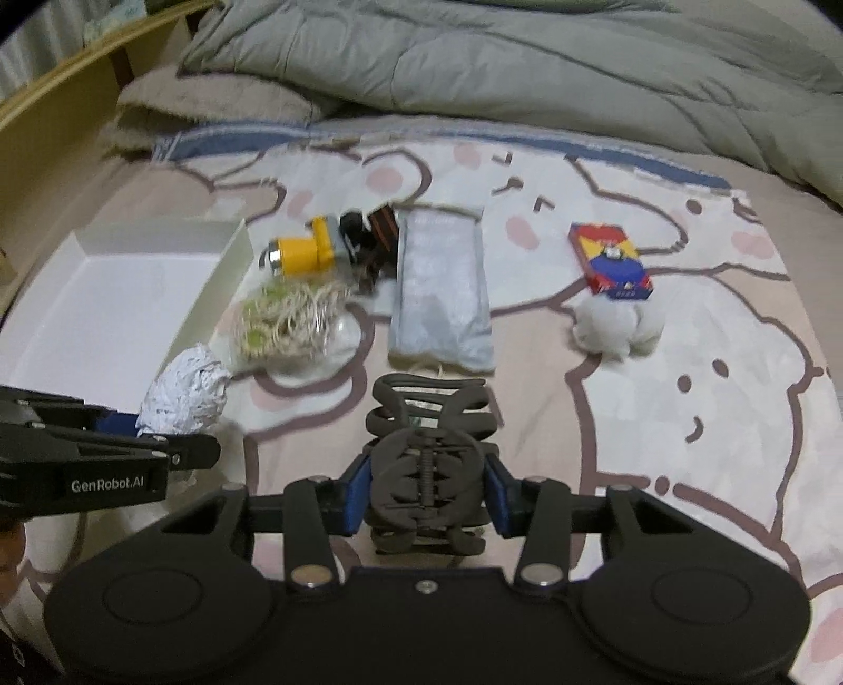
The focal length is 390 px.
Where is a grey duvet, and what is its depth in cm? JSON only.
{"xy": [636, 70], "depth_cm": 45.2}
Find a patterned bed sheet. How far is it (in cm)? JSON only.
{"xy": [724, 424], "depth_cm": 24.7}
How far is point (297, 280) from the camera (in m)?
0.312
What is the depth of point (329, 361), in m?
0.297
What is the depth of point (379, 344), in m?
0.302
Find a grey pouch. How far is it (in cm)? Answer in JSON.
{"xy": [440, 315], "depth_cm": 28.9}
